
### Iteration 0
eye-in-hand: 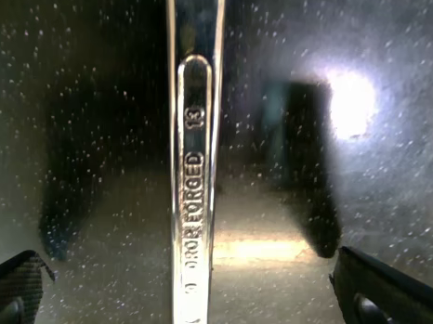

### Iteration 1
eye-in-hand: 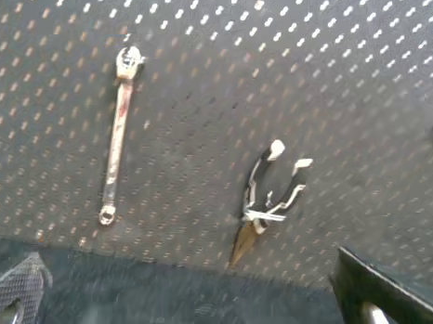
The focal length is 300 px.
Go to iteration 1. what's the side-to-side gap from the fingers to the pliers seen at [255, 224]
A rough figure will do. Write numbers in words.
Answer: Right by seven centimetres
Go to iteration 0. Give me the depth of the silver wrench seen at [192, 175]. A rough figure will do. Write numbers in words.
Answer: Nine centimetres
